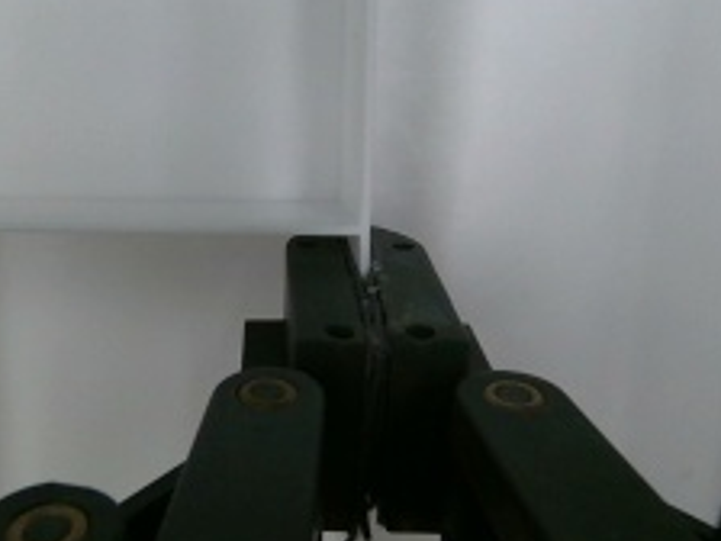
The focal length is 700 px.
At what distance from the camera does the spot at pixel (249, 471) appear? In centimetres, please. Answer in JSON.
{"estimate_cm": 6.1}
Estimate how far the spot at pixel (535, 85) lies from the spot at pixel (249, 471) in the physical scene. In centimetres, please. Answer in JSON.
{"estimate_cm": 13.2}
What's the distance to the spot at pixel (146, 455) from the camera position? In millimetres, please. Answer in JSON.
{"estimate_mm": 171}
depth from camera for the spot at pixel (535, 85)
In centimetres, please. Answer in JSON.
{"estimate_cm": 16.7}
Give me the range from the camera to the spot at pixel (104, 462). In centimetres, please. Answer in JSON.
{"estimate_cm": 17.1}
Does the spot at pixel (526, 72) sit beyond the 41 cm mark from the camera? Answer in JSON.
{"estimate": false}
